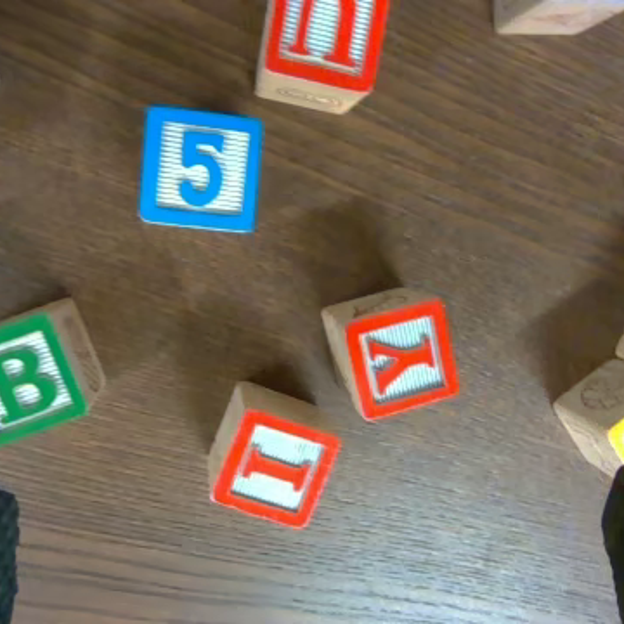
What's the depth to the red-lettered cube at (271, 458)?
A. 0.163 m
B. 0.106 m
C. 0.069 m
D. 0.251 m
A. 0.163 m
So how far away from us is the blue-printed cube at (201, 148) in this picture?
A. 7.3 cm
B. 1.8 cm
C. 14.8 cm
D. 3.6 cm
C. 14.8 cm
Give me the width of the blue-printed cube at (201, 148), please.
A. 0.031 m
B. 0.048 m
A. 0.031 m
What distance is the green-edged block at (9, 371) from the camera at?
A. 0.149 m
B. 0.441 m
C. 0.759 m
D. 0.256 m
A. 0.149 m
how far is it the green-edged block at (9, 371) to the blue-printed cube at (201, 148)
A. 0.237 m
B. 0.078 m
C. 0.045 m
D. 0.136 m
B. 0.078 m
